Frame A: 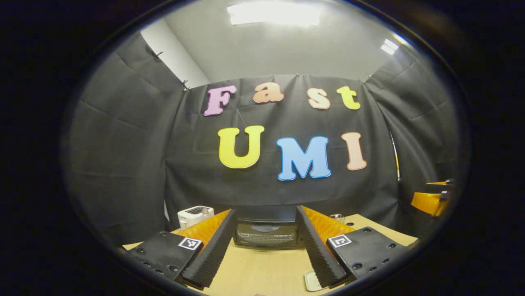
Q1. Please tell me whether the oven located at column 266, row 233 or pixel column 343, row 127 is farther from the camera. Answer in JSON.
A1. {"value": "pixel column 343, row 127"}

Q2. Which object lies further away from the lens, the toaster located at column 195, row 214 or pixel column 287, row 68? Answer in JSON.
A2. {"value": "pixel column 287, row 68"}

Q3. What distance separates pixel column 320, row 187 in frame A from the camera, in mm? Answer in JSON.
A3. {"value_mm": 802}

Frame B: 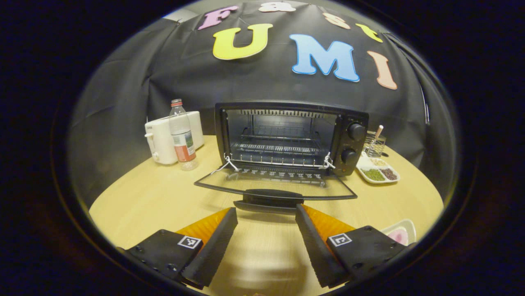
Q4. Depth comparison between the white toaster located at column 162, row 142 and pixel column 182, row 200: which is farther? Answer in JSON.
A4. {"value": "white toaster located at column 162, row 142"}

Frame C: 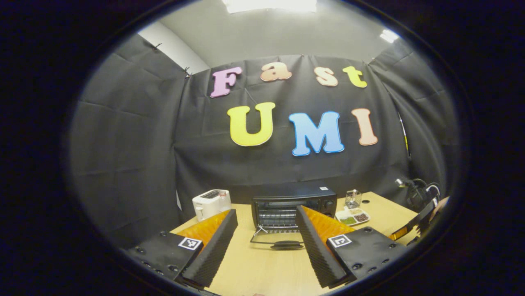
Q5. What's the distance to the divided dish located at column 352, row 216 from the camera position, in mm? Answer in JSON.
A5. {"value_mm": 465}

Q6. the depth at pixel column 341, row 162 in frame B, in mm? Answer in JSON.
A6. {"value_mm": 278}

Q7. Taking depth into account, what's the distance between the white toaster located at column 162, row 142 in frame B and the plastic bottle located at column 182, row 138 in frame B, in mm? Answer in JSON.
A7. {"value_mm": 100}

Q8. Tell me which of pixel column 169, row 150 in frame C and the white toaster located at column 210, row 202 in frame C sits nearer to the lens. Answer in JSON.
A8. {"value": "white toaster located at column 210, row 202 in frame C"}

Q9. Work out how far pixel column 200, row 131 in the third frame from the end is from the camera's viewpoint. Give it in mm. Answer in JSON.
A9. {"value_mm": 1011}

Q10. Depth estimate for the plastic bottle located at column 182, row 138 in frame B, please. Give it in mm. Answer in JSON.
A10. {"value_mm": 313}

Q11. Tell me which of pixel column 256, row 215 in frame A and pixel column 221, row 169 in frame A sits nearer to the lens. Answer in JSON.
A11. {"value": "pixel column 256, row 215 in frame A"}

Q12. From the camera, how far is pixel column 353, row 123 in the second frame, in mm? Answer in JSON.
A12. {"value_mm": 232}

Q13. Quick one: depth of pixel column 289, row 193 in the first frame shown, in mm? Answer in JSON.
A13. {"value_mm": 820}

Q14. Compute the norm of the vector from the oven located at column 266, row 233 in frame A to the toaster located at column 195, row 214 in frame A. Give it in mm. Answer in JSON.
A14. {"value_mm": 374}

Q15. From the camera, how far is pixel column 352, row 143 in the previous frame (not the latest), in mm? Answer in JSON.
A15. {"value_mm": 252}

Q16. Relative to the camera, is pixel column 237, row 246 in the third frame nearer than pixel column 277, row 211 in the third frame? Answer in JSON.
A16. {"value": true}

